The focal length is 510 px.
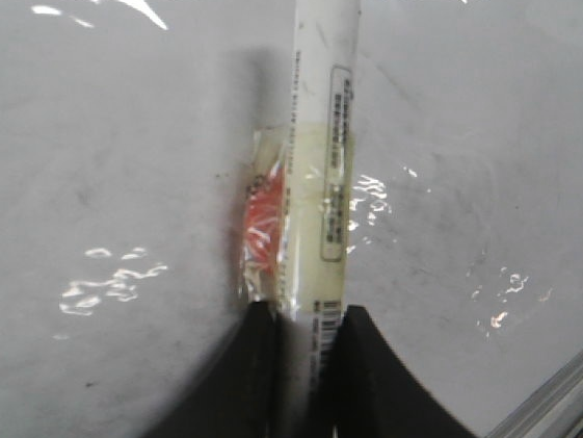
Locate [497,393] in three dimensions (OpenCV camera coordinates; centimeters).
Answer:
(7.0, 6.0, 17.7)

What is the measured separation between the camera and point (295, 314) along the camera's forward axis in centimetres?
10.1

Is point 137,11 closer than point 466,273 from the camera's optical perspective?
Yes

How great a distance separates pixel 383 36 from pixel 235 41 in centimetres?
6.1

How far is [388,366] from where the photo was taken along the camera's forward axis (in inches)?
3.47

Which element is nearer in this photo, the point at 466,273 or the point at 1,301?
the point at 1,301

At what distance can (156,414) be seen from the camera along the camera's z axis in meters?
0.108

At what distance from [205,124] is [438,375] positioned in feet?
0.332

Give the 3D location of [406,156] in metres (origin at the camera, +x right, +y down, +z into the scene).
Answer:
(0.037, -0.020, 0.164)

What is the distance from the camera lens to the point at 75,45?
4.14 inches

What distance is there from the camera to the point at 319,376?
0.101m

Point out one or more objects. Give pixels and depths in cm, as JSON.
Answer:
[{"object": "marker", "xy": [323, 177], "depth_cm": 10.2}]

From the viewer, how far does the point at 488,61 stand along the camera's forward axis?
0.664 ft

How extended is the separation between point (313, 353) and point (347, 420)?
0.53 inches

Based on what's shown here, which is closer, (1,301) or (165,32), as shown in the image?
(1,301)

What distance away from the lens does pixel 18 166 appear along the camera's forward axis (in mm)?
97

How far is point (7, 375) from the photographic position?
0.308ft
